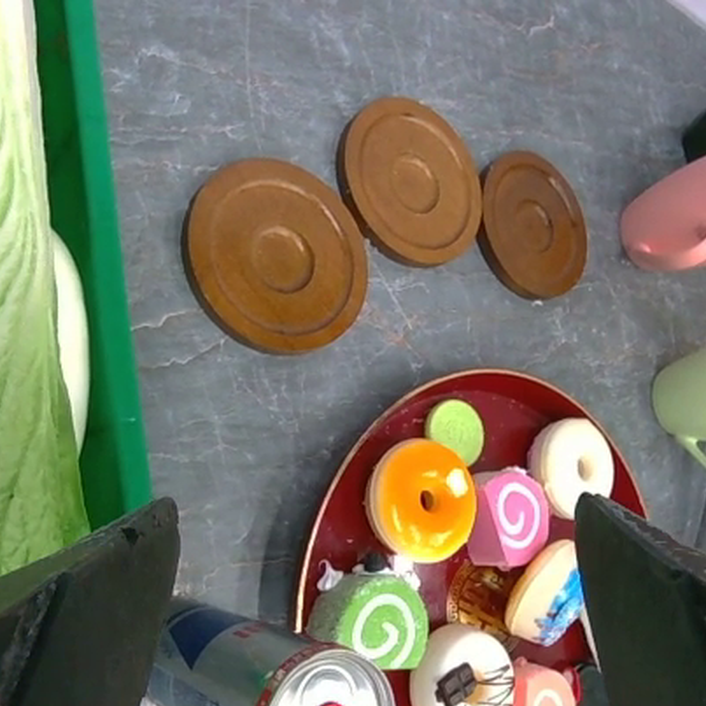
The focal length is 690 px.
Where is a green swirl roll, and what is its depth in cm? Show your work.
Position in the image: (370, 614)
Edges: (321, 592), (427, 639)
Size in the image = sqrt((427 - 321)^2 + (639 - 592)^2) = 116 px
Actual size ≈ 6.2 cm
Depth = focal length * actual size / size in the image = 690 * 6.2 / 116 = 36.9 cm
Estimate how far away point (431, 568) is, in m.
0.419
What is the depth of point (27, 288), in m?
0.193
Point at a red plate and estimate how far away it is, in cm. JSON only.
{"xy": [515, 403], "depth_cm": 47.1}
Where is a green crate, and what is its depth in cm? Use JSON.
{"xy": [76, 123], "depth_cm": 27.3}
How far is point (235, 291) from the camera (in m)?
0.361
